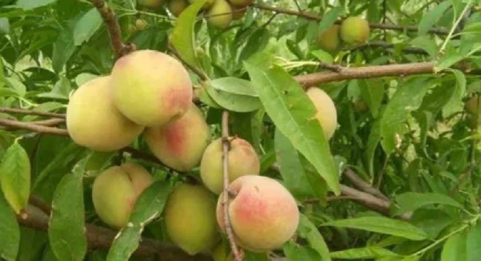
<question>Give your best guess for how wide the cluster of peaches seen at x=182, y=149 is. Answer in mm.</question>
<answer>183 millimetres</answer>
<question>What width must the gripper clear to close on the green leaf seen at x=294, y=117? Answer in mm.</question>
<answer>Close to 29 millimetres.</answer>
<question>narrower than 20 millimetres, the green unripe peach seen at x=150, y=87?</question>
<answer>No</answer>
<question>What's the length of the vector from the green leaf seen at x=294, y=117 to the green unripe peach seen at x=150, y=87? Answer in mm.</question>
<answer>approx 102 millimetres</answer>
